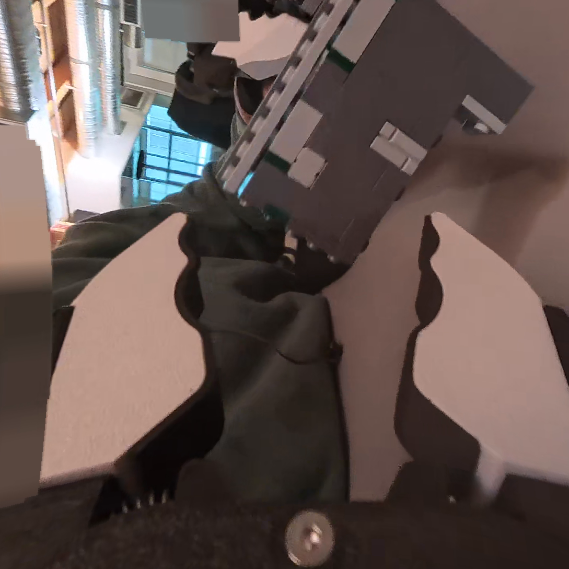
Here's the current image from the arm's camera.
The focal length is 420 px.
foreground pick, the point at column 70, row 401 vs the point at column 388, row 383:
The point at column 70, row 401.
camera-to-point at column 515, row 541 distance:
5 centimeters.
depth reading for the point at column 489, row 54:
11 centimeters.
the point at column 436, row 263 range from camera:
10 centimeters.
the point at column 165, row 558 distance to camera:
5 centimeters.
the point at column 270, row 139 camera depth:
12 centimeters.
